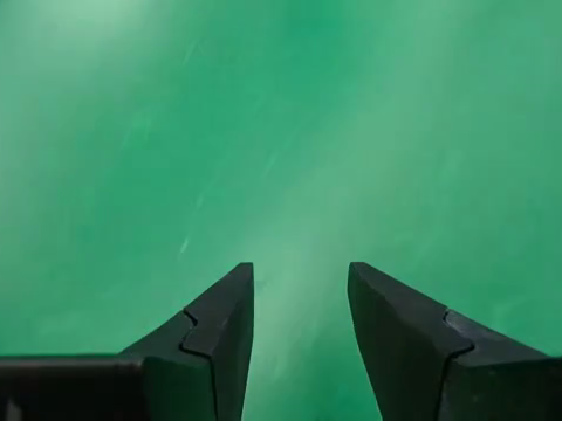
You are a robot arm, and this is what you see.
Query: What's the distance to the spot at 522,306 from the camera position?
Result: About 17.4 centimeters.
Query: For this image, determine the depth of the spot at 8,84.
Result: About 27.7 centimeters.
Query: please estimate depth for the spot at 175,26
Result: About 27.6 centimeters.
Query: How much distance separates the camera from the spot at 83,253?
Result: About 21.4 centimeters.
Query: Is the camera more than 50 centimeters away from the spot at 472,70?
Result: No.
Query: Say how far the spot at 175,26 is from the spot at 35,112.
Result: About 11.8 centimeters.
